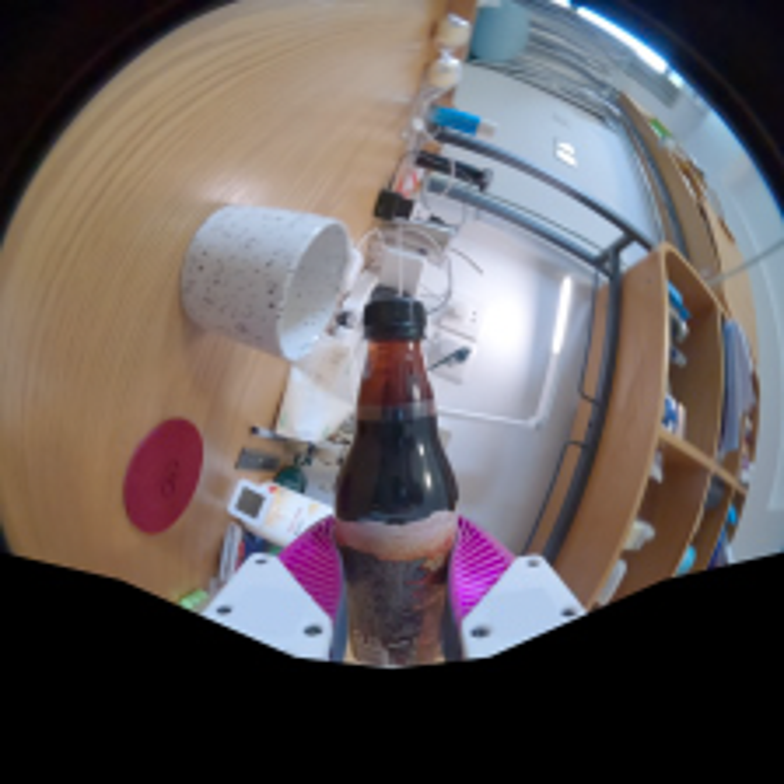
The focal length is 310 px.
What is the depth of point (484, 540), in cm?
10.8
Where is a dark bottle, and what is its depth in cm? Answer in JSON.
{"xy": [397, 495], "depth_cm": 9.7}
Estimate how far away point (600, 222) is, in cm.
66.6
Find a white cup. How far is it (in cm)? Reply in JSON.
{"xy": [264, 278], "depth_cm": 11.5}
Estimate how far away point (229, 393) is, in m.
0.223
